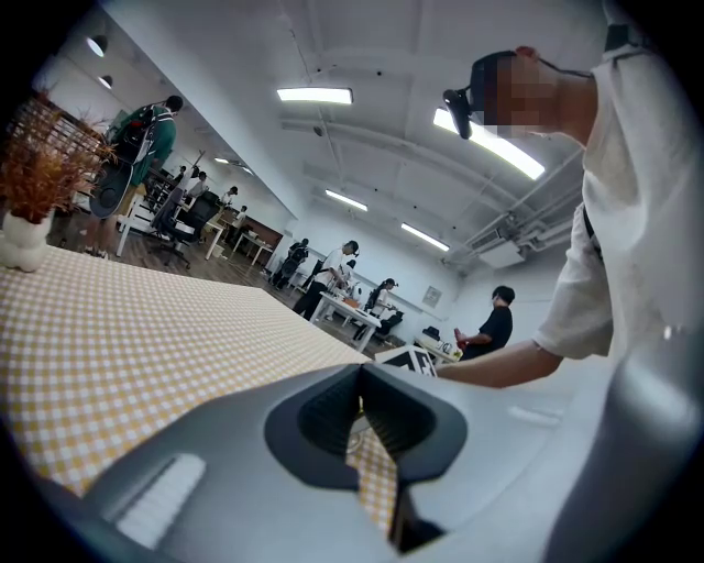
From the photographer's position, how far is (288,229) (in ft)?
16.724

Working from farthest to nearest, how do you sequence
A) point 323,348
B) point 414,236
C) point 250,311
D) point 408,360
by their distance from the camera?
1. point 414,236
2. point 323,348
3. point 250,311
4. point 408,360

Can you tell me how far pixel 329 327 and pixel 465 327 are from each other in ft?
9.881

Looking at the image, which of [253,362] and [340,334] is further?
[340,334]

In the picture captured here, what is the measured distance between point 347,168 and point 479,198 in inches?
113.53

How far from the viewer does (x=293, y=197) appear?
4447 mm

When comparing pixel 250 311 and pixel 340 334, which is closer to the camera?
pixel 250 311

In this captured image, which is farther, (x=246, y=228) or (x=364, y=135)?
(x=246, y=228)

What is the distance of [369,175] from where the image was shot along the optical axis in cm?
339.0

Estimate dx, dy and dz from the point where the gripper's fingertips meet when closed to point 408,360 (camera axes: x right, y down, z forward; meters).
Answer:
(0.067, 0.061, 0.106)

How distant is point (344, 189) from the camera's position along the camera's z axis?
4281 mm

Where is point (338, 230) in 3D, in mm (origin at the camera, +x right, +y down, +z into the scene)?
(-543, -1544, 5008)

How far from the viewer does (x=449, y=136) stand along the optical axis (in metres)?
1.749

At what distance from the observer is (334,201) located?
491.9 centimetres

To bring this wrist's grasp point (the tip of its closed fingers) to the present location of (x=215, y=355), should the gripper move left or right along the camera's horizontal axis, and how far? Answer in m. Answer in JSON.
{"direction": "left", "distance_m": 0.283}

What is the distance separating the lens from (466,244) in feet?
10.482

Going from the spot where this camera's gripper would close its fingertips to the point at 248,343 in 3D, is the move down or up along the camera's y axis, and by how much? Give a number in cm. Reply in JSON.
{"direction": "down", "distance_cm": 10.8}

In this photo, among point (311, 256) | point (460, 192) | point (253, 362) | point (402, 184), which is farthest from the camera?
point (311, 256)

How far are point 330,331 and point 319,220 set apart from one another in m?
3.597

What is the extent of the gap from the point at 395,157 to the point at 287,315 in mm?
2977

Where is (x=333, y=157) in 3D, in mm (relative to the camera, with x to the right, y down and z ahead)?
(-422, -2358, 2757)

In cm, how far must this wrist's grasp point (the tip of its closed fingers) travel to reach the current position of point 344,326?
400.2

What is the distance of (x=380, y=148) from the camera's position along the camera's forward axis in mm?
2383

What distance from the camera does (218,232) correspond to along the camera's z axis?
2636mm

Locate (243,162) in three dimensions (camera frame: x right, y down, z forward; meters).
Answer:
(-2.313, -2.438, 2.608)

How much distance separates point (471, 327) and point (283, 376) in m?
3.888

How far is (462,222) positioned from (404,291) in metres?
2.405
